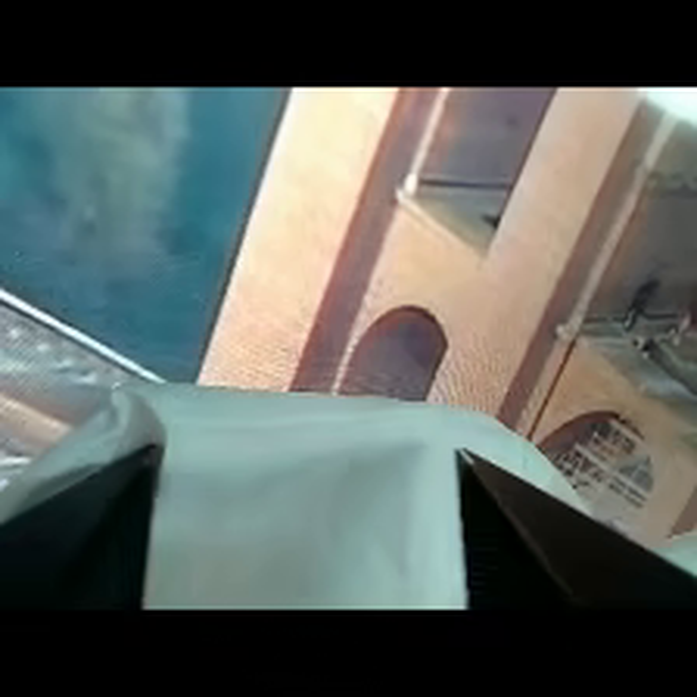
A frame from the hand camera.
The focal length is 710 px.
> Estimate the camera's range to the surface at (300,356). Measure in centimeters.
15.9 centimeters.
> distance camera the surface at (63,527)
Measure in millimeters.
118 millimeters.
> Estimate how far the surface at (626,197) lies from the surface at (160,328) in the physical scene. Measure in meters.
0.118 meters.
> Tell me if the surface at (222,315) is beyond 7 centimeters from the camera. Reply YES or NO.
YES.
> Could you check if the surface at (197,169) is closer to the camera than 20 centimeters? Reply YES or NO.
YES.
